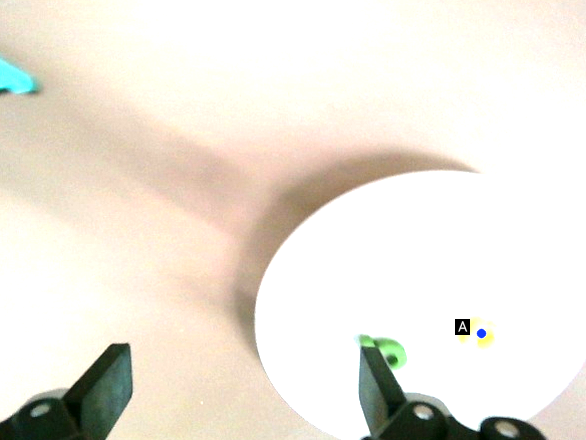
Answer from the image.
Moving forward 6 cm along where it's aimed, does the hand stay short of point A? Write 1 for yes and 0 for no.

1

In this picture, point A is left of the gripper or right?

right

